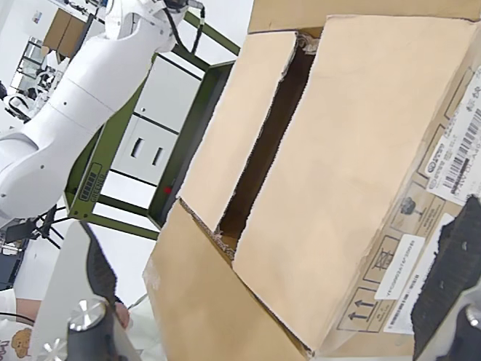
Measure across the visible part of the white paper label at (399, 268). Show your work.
Physical size ≈ 5.0 cm
Edges: (385, 299), (415, 236)
Apparent size = √((415 - 385)² + (299 - 236)²) = 70 px
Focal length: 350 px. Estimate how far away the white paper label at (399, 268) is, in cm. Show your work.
Distance = focal length · physical size / apparent size = 350 · 5.0 / 70 = 25.0 cm
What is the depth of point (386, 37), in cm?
24.4
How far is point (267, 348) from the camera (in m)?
0.25
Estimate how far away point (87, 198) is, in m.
0.91
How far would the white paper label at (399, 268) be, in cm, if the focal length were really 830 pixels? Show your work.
Distance = focal length · physical size / apparent size = 830 · 5.0 / 70 = 59.3 cm
